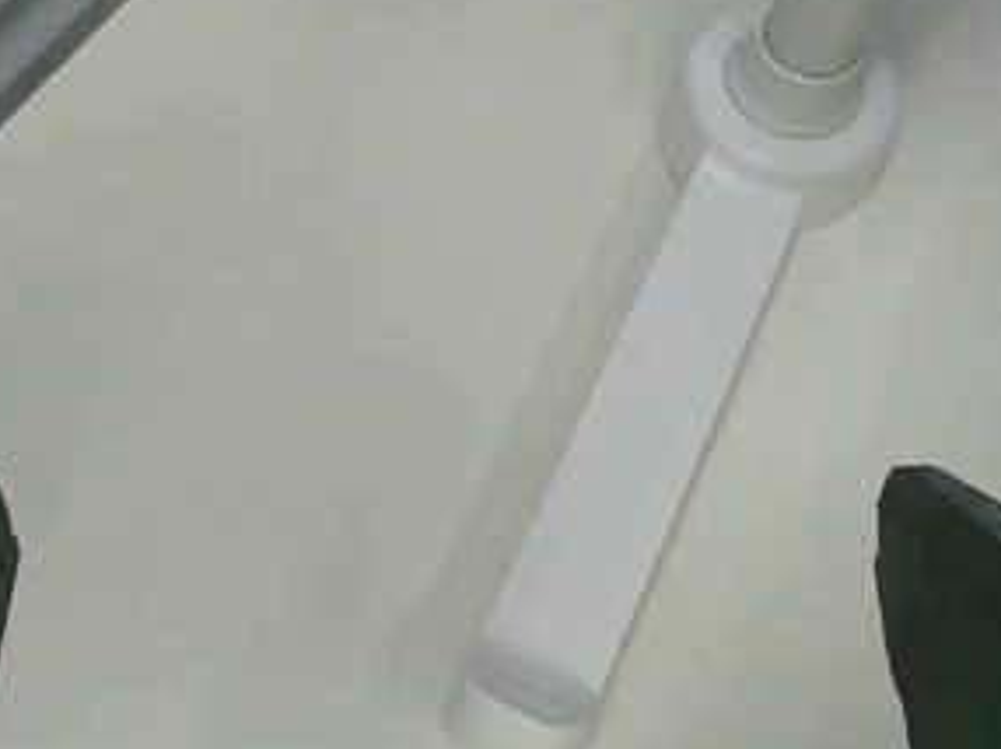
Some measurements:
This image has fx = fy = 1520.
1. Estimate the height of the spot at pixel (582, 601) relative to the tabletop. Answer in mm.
~18 mm
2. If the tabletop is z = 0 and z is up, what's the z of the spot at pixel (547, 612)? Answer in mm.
~19 mm
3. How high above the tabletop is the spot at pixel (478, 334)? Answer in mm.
~0 mm
